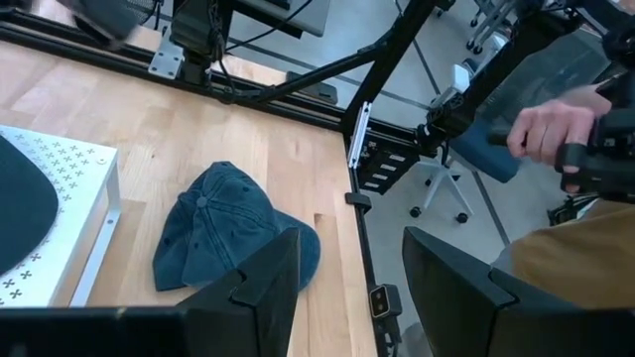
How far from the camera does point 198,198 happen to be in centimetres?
47.8

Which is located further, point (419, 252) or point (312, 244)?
point (312, 244)

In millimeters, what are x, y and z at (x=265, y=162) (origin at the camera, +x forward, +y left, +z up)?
(644, 109, 39)

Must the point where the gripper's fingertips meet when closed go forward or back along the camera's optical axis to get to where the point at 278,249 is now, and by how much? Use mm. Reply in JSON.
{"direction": "back", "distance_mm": 23}

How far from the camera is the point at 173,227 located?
473 mm

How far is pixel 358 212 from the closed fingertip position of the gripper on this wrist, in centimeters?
55.7

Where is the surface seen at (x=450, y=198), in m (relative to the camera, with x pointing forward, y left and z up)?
(2.260, -0.923, -0.120)

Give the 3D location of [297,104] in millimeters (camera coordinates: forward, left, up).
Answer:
(779, 55, 187)

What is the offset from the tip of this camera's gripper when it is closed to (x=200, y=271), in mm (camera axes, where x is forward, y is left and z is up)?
(306, 165, -97)

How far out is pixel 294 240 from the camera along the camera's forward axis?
0.094 m

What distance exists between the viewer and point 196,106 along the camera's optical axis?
25.92 inches

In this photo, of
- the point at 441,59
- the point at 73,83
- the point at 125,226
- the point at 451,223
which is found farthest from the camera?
the point at 441,59

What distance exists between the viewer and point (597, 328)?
0.128 ft

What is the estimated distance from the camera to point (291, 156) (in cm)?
68.4

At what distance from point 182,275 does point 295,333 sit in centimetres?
18.0

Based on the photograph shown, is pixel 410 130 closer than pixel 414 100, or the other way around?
pixel 410 130

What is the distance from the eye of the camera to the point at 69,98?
1.800ft

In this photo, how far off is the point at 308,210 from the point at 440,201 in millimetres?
1790

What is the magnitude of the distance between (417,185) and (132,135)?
1.923 m

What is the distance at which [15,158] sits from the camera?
0.938 feet

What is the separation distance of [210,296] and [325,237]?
1.754ft

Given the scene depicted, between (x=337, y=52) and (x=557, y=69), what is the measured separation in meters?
1.623

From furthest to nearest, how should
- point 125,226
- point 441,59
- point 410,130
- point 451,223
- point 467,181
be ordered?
1. point 441,59
2. point 467,181
3. point 451,223
4. point 410,130
5. point 125,226

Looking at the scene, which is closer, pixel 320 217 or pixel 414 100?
pixel 320 217

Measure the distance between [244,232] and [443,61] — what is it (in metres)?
3.993

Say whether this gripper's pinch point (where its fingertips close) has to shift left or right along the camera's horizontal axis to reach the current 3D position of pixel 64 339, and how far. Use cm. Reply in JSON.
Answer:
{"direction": "left", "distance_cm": 3.9}

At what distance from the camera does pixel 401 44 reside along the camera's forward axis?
2.020 feet
